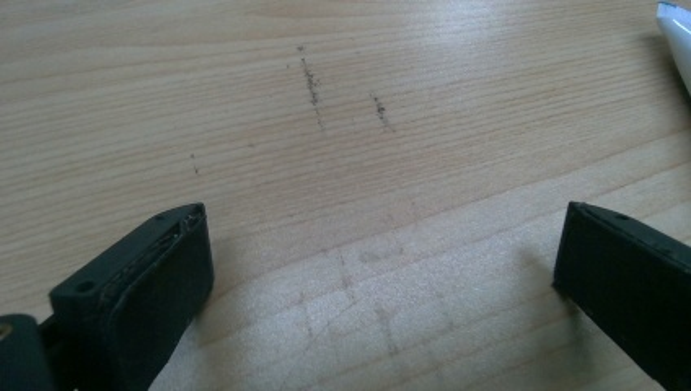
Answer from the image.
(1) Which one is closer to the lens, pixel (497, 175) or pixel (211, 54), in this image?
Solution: Pixel (497, 175)
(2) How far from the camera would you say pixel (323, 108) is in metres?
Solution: About 0.122 meters
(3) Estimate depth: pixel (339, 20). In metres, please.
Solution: About 0.143 meters
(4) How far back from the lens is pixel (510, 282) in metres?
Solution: About 0.095 meters
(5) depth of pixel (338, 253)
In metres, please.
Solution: About 0.099 meters
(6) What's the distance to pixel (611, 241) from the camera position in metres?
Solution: About 0.069 meters
